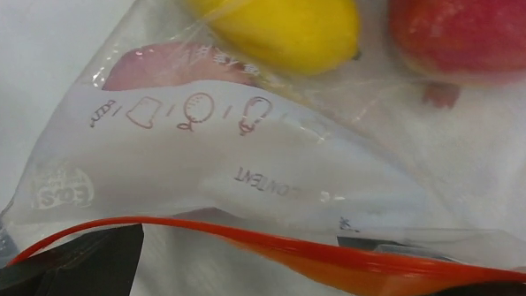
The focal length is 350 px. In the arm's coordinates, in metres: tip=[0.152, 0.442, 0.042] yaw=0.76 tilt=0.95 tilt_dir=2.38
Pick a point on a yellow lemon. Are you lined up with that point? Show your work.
Yellow lemon: at (278, 8)
Where the gripper would land, going straight down: (234, 219)
Gap right in the picture ≈ 0.019 m
Gap up in the picture ≈ 0.088 m
Picture right, in the arm's axes = (cos(yaw), sin(yaw)) = (cos(0.76), sin(0.76)) = (0.725, 0.689)
Picture up, in the arm's axes = (-sin(yaw), cos(yaw)) = (-0.689, 0.725)
Move = gap right * picture right + gap up * picture up = 0.019 * (0.725, 0.689) + 0.088 * (-0.689, 0.725) = (-0.047, 0.077) m
Goal = tip + move = (0.152, 0.442) + (-0.047, 0.077) = (0.105, 0.519) m
Distance to move = sqrt((-0.047)^2 + 0.077^2) = 0.090 m
Lined up (within 0.02 m)? 0.090 >= 0.02, so no
